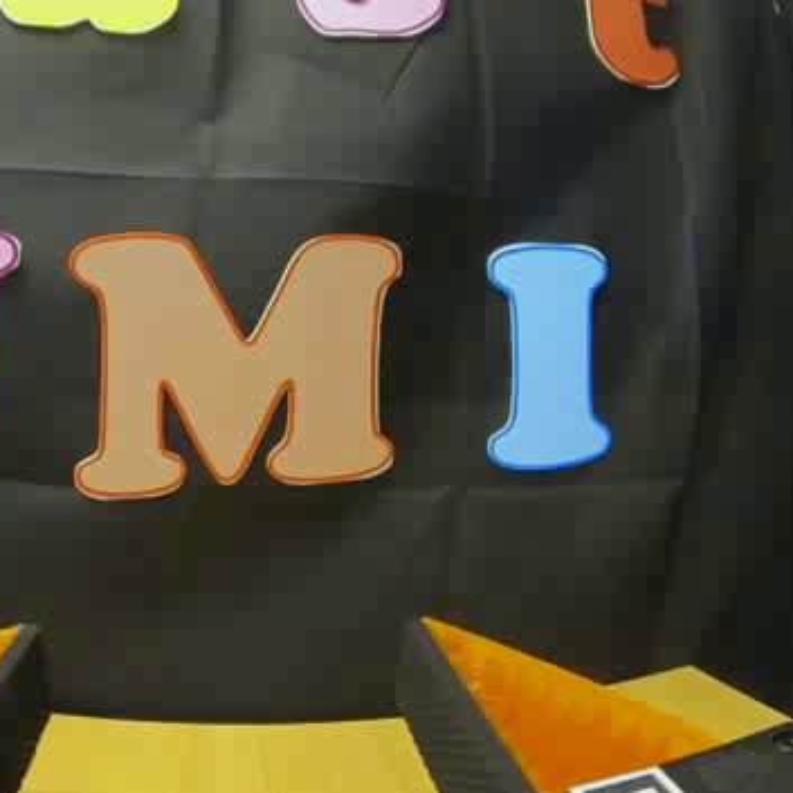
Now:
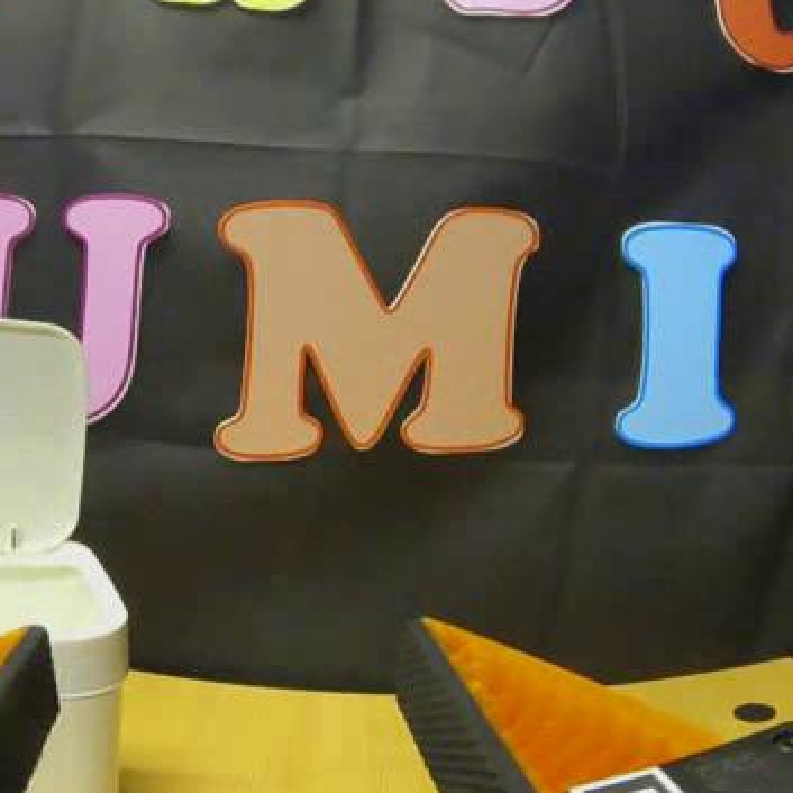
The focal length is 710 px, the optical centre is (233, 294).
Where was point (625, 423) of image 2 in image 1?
[498, 446]
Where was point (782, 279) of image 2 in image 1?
[655, 296]
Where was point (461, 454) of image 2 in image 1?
[330, 485]
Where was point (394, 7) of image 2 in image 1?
[256, 29]
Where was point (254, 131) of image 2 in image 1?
[107, 159]
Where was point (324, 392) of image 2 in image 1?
[185, 427]
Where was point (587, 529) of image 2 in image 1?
[465, 553]
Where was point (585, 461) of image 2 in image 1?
[458, 486]
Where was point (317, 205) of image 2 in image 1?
[171, 236]
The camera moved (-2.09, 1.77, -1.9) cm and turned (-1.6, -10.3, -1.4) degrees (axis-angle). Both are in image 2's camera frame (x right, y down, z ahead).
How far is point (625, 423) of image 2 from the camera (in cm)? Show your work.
Match in image 1: (498, 446)
Lens distortion: too large to triangulate
Depth ≈ 66.1 cm
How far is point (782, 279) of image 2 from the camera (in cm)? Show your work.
Match in image 1: (655, 296)
Lens distortion: too large to triangulate
Depth ≈ 62.6 cm
